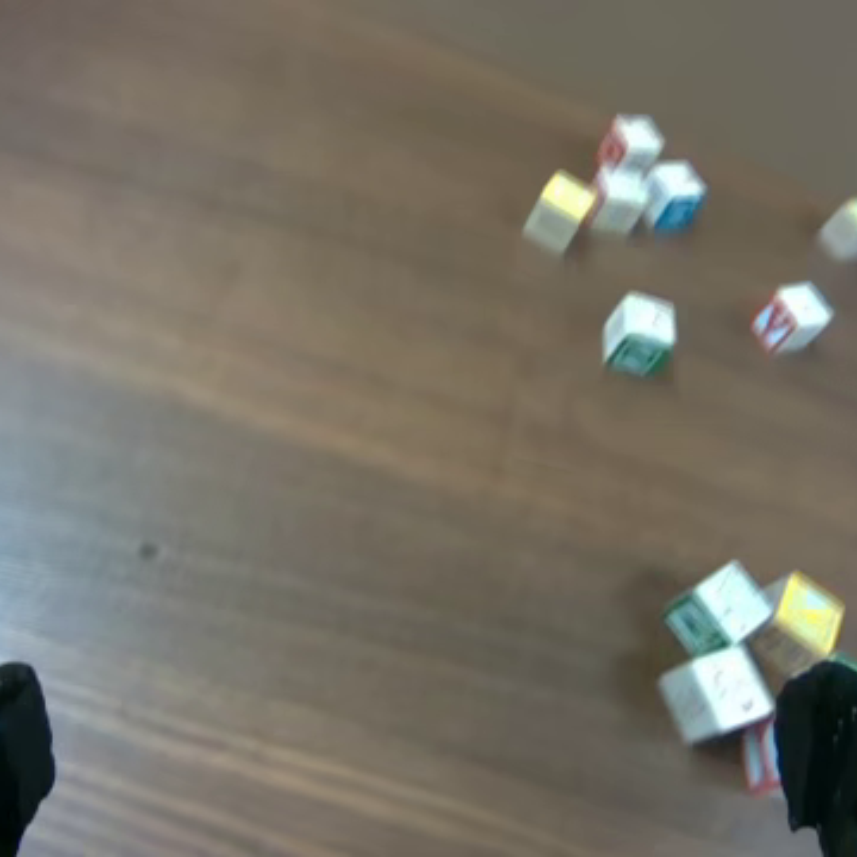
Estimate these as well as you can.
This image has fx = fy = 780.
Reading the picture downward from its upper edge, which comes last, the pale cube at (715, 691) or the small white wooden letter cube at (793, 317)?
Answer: the pale cube
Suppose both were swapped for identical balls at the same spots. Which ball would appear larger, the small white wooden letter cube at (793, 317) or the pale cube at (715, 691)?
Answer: the pale cube
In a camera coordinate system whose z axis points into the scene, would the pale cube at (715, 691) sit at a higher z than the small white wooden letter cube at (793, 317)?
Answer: no
